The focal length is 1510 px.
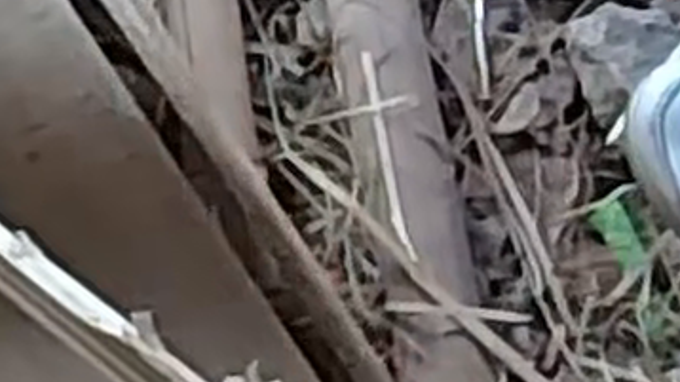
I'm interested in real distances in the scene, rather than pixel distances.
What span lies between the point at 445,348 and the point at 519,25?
20.7 centimetres

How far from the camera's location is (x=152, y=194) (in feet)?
1.55

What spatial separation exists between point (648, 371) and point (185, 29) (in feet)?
1.10

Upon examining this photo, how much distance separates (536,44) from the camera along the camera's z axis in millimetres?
881

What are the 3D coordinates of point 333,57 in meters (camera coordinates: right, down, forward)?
(-0.004, -0.076, 0.867)

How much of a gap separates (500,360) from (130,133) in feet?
1.24

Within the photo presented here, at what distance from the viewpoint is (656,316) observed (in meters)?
0.83

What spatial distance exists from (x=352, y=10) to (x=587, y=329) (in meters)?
0.23

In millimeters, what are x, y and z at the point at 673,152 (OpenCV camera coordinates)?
(169, -19, 755)

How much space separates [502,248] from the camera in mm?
856

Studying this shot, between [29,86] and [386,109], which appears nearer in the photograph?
[29,86]

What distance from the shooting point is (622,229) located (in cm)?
85.0

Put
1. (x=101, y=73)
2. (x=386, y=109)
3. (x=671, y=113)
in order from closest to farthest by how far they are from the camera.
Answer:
(x=101, y=73)
(x=671, y=113)
(x=386, y=109)

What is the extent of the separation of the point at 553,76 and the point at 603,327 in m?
0.15

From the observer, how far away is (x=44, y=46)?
49.3cm

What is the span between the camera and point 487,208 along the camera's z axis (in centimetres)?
86.1

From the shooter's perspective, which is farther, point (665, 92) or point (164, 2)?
point (164, 2)

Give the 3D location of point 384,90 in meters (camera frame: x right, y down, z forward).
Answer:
(0.025, -0.056, 0.840)

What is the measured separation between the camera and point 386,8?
2.791 feet

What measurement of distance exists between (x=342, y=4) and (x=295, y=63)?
2.22 inches

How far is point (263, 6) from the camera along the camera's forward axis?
90.8cm

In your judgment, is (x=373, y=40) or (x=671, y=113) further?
(x=373, y=40)

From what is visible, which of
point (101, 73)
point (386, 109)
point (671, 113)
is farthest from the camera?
point (386, 109)
